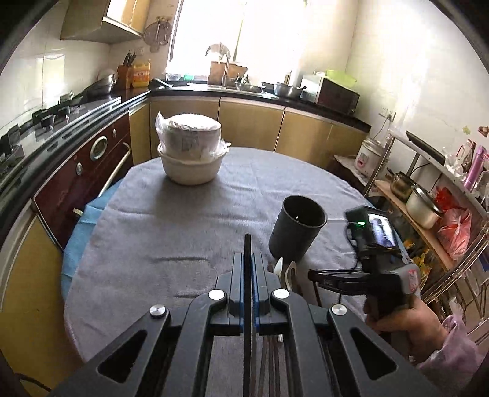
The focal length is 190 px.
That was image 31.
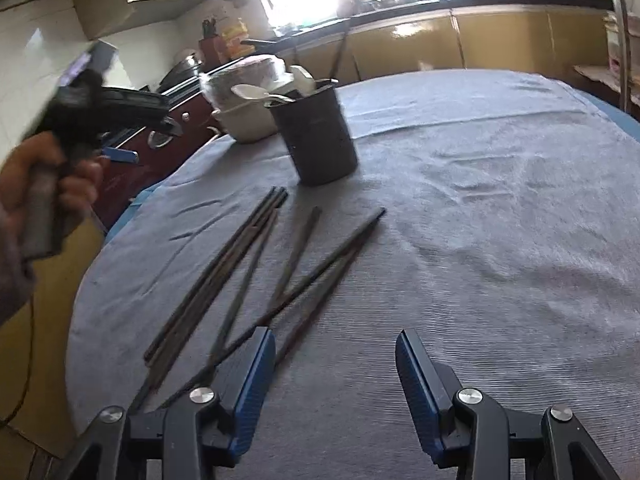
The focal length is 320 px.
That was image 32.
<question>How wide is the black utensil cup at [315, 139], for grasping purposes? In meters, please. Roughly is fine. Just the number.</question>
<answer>0.07</answer>
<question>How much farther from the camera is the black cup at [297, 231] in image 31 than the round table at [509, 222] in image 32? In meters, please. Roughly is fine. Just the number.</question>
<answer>0.07</answer>
